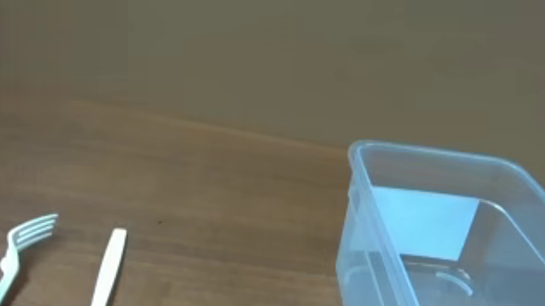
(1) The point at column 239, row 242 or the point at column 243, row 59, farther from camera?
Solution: The point at column 243, row 59
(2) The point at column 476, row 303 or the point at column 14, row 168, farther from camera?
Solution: The point at column 14, row 168
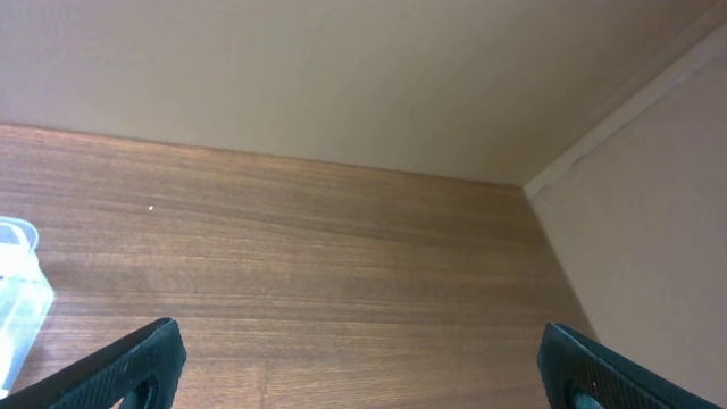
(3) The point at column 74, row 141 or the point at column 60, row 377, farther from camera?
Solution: The point at column 74, row 141
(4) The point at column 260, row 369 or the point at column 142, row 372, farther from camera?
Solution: The point at column 260, row 369
